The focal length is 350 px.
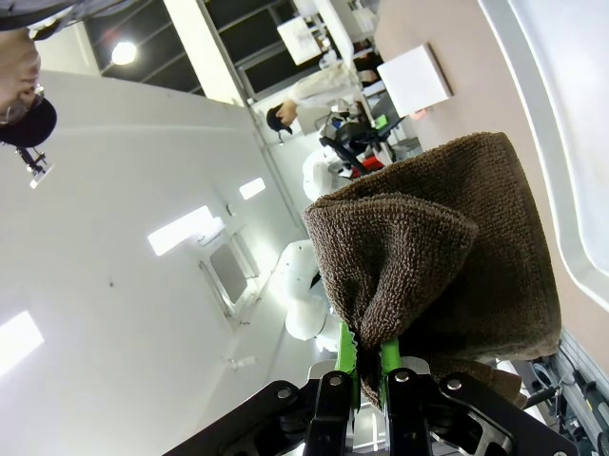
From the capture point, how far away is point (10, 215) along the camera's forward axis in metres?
1.302

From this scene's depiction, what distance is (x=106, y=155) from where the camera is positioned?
7.082ft

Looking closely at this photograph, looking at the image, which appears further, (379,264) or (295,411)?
(379,264)

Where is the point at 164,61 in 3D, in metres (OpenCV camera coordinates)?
(-2.194, -2.874, 4.820)

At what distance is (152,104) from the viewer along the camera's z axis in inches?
116.15

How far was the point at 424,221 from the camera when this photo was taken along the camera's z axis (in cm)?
11.4

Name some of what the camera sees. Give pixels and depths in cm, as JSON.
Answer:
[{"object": "brown cloth", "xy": [447, 267], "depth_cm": 11.7}]

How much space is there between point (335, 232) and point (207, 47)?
19.335 ft

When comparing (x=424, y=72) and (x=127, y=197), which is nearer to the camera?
(x=424, y=72)

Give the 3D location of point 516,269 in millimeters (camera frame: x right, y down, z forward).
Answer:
(91, 13, 126)

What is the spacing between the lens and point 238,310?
122.44 inches

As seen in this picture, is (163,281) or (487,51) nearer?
(487,51)

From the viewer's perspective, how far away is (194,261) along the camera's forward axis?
2.762 m

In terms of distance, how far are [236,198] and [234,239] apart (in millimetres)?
639

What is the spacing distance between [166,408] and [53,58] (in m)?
4.747

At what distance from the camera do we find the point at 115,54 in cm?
390.3

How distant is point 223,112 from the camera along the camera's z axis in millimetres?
4554

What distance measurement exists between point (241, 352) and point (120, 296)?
51.45 inches
